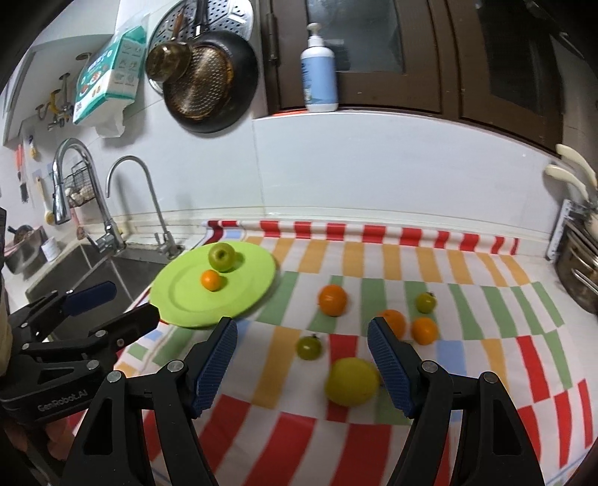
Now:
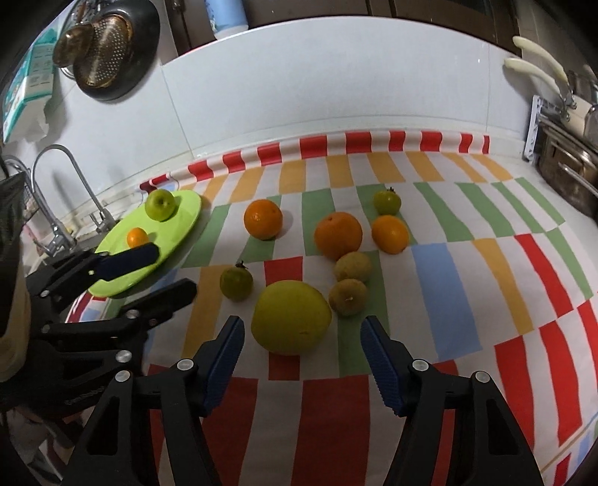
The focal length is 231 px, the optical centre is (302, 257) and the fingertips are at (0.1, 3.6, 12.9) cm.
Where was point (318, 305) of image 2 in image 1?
[372, 376]
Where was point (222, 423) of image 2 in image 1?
[282, 447]
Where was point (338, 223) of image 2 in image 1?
[391, 319]
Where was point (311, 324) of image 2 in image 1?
[367, 388]
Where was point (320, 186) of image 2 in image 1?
[376, 275]
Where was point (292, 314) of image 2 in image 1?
[358, 381]
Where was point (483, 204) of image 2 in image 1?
[498, 308]
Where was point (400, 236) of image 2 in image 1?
[430, 334]
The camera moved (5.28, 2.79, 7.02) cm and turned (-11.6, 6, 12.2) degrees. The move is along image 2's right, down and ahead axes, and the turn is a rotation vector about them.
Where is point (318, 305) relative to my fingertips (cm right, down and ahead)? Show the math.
In image 1: (372, 376)
Lens distortion: too large to triangulate
Depth by eye ≈ 13.3 cm
Right of the camera = (x - centre x) * depth / focal length = (318 - 302) * 13.3 / 231 = 0.9 cm
Down from the camera = (y - centre y) * depth / focal length = (305 - 257) * 13.3 / 231 = 2.8 cm
From the fingertips = (right, down, depth) - fingertips = (0.9, 2.8, 13.3) - (0.1, 3.6, 12.9) = (0.8, -0.8, 0.4) cm
Between the fingers? maybe
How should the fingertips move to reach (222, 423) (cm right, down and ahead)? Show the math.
In image 1: (282, 447)
Lens distortion: too large to triangulate
Depth by eye ≈ 12.0 cm
Right of the camera ≈ -5.5 cm
Down from the camera ≈ 11.3 cm
From the fingertips = (right, down, depth) - fingertips = (-5.5, 11.3, 12.0) - (0.1, 3.6, 12.9) = (-5.6, 7.7, -0.9) cm
Between the fingers? no
